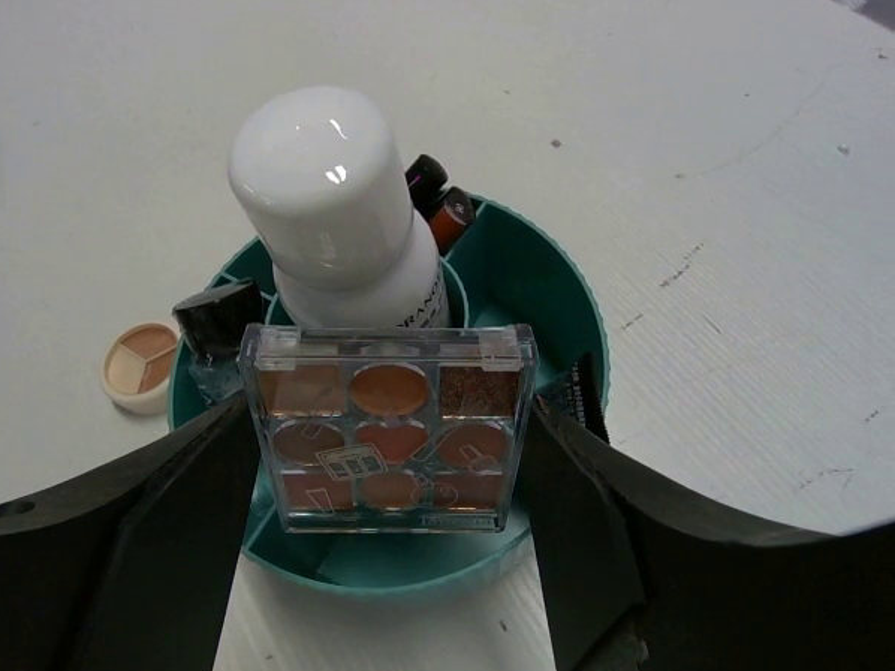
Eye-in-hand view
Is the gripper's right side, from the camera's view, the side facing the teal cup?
yes

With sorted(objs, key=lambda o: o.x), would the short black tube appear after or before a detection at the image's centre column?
before

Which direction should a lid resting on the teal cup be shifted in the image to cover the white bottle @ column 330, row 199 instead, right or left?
left

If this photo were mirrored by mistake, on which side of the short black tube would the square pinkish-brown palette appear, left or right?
left

